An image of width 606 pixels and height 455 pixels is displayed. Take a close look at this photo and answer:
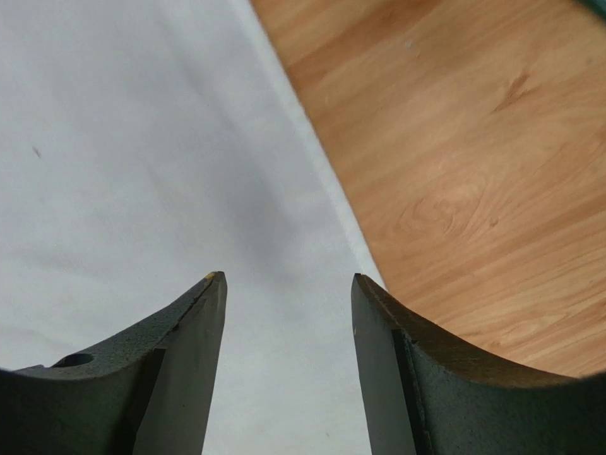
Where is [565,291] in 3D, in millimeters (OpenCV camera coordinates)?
(152, 37, 240)

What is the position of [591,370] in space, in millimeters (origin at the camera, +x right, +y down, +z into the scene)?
(177, 88, 254)

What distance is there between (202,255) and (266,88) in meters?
0.10

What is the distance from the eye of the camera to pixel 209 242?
0.757 feet

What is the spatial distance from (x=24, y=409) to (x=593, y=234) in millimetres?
269

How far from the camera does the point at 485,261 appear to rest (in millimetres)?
235

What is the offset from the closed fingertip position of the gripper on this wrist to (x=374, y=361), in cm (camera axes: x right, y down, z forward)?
(2.4, 1.6, -3.9)

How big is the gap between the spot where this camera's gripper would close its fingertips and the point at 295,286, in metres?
0.09

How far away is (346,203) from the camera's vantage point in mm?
225

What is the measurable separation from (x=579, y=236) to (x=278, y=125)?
178mm

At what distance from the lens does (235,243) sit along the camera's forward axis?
23.1 centimetres

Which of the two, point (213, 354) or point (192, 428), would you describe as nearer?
point (192, 428)

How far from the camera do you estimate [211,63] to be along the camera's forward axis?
0.674ft

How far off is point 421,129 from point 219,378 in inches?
7.45

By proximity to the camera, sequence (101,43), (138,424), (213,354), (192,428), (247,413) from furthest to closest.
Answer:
(247,413)
(101,43)
(213,354)
(192,428)
(138,424)

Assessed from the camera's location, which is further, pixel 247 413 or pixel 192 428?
pixel 247 413

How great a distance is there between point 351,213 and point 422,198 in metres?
0.04

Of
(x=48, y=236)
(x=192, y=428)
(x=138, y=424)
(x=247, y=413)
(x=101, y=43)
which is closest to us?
(x=138, y=424)

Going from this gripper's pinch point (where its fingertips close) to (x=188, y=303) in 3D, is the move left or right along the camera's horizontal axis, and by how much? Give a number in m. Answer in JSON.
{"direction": "left", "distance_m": 0.026}

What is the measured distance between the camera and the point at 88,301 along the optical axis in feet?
0.79

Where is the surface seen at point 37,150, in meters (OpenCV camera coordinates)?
(-0.144, -0.042, 0.216)

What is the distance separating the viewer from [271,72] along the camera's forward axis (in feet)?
0.68

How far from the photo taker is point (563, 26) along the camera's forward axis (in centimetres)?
20.2

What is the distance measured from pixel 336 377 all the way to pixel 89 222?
0.568ft

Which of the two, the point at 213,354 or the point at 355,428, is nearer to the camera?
the point at 213,354

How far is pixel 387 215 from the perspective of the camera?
0.23 m

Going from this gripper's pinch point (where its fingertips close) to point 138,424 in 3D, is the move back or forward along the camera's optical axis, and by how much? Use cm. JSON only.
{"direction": "back", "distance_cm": 8.5}
